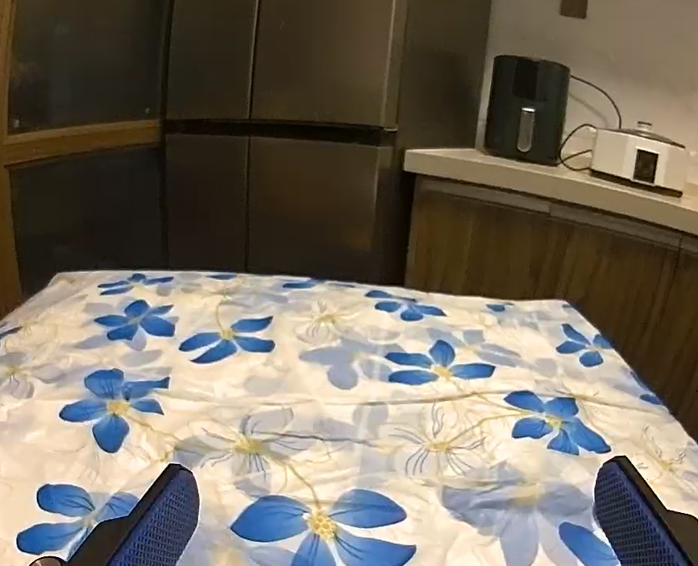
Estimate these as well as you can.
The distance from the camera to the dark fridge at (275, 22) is 104.5cm.
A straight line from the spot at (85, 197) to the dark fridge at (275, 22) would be 68.9cm long.
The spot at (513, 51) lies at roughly 142.1cm from the camera.
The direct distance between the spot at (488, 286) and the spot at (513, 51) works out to 85.9cm.
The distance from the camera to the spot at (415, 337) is 51.1cm.
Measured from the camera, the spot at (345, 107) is 102.3cm away.
